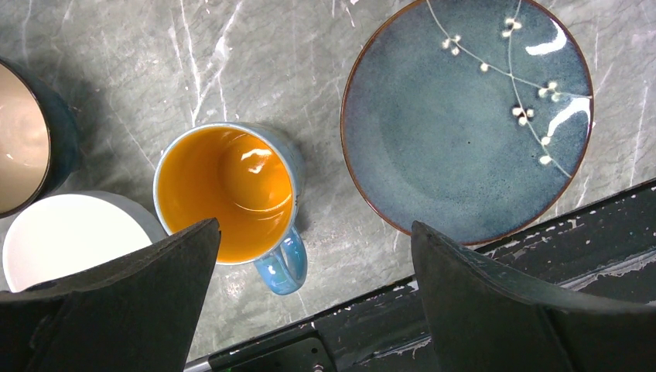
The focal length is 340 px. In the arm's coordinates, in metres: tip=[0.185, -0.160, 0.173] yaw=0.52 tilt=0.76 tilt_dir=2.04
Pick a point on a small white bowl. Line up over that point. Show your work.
Small white bowl: pixel (70, 233)
Where the gripper would land: (312, 183)
Error right in the picture ≈ -0.187 m
Error up in the picture ≈ -0.033 m
Picture right, in the arm's axes = (cos(yaw), sin(yaw)) = (cos(0.52), sin(0.52)) = (0.868, 0.497)
Picture up, in the arm's axes = (-sin(yaw), cos(yaw)) = (-0.497, 0.868)
Move = error right × picture right + error up × picture up = -0.187 × (0.868, 0.497) + (-0.033) × (-0.497, 0.868) = (-0.146, -0.122) m
New position = tip + move = (0.185, -0.160) + (-0.146, -0.122) = (0.039, -0.282) m
Distance to move = √((-0.146)² + (-0.122)²) = 0.190 m
Lined up to begin with (within 0.02 m)? 0.190 ≥ 0.02, so no
